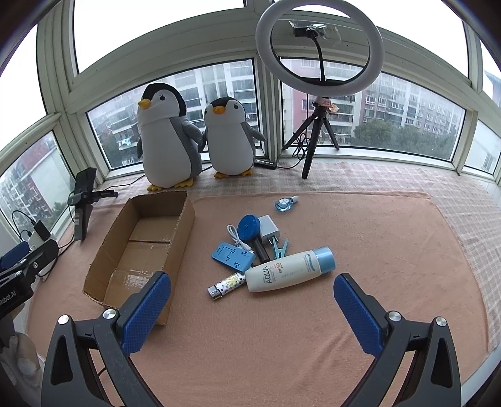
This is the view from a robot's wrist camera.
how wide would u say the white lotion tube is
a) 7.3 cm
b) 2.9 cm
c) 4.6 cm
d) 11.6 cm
c) 4.6 cm
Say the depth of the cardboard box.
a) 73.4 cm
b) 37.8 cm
b) 37.8 cm
